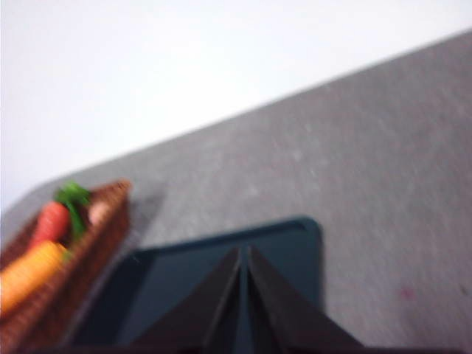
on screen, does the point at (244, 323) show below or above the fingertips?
below
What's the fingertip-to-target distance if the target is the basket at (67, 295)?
~347 mm
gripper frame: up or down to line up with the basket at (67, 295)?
down
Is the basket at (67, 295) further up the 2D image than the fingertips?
no
